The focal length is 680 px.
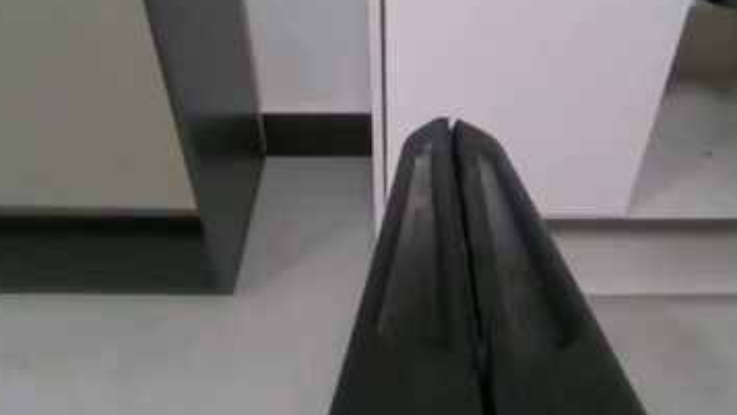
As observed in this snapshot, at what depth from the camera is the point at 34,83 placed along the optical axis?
0.59m

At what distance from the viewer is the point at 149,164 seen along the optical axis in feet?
2.13

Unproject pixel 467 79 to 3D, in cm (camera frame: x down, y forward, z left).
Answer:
(-11.0, 57.4, -8.6)

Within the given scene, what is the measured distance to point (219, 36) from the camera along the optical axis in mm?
715

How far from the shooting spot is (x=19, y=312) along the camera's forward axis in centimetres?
76.8

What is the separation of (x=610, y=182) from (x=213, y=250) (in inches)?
16.26

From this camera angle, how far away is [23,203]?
0.69 metres

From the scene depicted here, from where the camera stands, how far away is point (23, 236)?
2.690ft

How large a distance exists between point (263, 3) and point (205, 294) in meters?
0.35

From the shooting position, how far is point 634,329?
2.420ft

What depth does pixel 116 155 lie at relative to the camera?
0.64 m

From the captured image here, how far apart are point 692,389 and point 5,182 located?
2.366 ft

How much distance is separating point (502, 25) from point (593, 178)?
191 millimetres

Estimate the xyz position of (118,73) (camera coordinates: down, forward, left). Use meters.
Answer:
(-0.115, 0.582, 0.214)

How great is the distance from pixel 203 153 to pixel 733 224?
24.23 inches

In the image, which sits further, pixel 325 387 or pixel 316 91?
pixel 316 91

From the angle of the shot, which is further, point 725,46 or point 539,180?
point 725,46

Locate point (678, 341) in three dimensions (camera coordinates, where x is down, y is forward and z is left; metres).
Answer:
(0.146, 0.727, -0.337)

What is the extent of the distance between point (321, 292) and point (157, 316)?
18.1cm

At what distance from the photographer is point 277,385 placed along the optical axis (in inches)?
27.63
